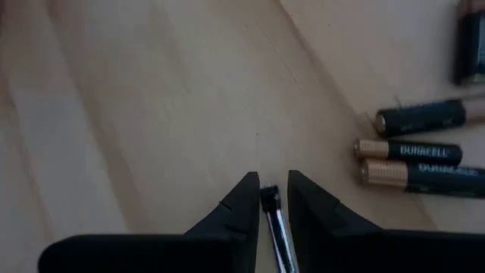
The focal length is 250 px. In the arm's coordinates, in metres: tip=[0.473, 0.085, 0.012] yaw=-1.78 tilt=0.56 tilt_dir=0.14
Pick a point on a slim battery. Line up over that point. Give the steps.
Slim battery: pixel (274, 220)
Going straight down, the gripper lands at: (272, 179)
Gap right in the image ≈ 0.000 m
Gap up in the image ≈ -0.020 m
Image right, in the arm's axes = (cos(yaw), sin(yaw)) = (cos(-1.78), sin(-1.78)) = (-0.208, -0.978)
Image up, in the arm's axes = (-sin(yaw), cos(yaw)) = (0.978, -0.208)
Move = gap right × image right + gap up × image up = 0.000 × (-0.208, -0.978) + (-0.020) × (0.978, -0.208) = (-0.020, 0.004) m
Target = tip + move = (0.473, 0.085) + (-0.020, 0.004) = (0.453, 0.089) m
Length of the move = √((-0.020)² + 0.004²) = 0.02040 m
Lined up before the move (within 0.02 m)? 0.02040 ≥ 0.02, so no
